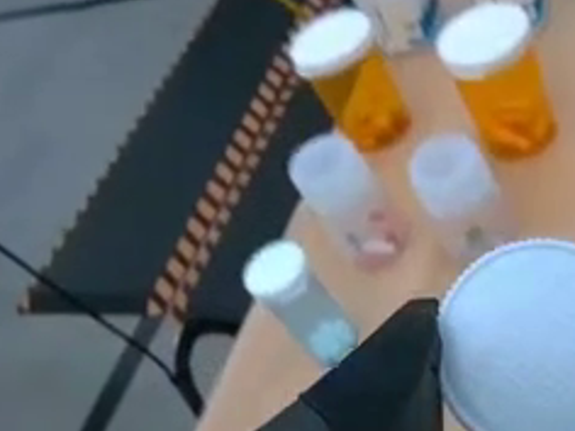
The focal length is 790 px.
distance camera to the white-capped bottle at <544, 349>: 9 centimeters
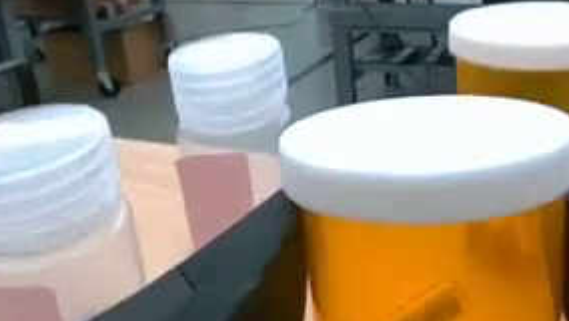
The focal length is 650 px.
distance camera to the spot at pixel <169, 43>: 399 centimeters
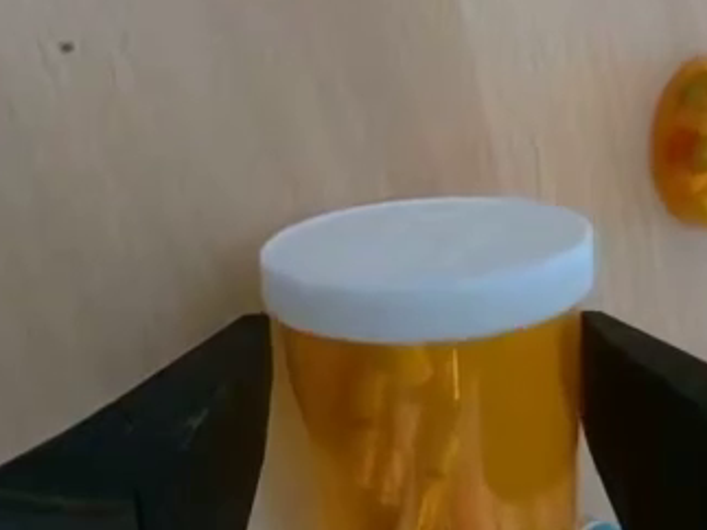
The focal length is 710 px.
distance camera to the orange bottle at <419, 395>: 8 centimeters
